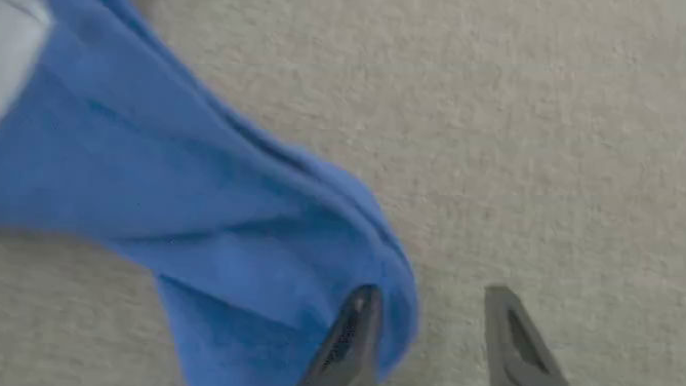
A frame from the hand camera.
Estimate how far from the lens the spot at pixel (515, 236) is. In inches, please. about 5.1 in
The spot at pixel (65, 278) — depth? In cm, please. about 11.5 cm
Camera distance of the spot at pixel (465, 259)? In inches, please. about 4.9 in
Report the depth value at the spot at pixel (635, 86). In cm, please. about 17.4 cm
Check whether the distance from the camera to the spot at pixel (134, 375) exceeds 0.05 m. yes
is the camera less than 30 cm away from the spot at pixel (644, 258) yes
